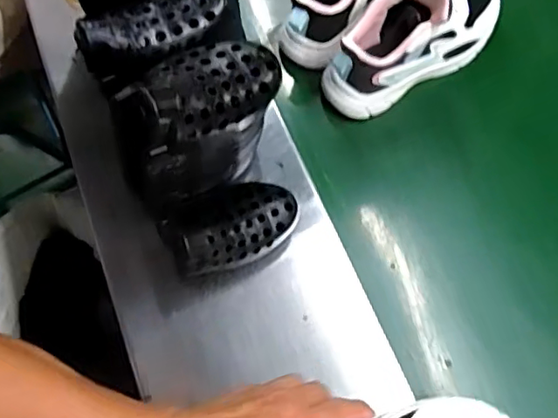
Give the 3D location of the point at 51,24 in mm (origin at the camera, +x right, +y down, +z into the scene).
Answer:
(-340, -278, 852)

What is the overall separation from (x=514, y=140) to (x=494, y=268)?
0.152 m

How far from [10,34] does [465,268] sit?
72.8 cm

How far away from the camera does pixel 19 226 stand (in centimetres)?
119.1

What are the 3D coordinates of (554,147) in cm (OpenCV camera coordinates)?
(31.9, -7.5, 67.8)

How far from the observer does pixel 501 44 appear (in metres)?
0.695

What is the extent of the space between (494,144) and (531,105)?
6.8 centimetres

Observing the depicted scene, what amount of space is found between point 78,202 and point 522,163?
88.2cm

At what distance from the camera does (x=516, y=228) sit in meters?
0.664

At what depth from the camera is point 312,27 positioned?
651mm

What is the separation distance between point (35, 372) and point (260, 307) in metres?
0.269

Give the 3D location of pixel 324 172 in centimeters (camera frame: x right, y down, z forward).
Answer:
(5.2, -4.5, 67.4)

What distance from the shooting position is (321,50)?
0.672 m

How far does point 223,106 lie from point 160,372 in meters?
0.275

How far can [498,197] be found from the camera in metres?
0.672

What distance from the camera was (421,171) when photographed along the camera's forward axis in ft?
2.228

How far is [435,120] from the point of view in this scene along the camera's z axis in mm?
683

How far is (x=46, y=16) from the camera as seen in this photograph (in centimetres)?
84.9
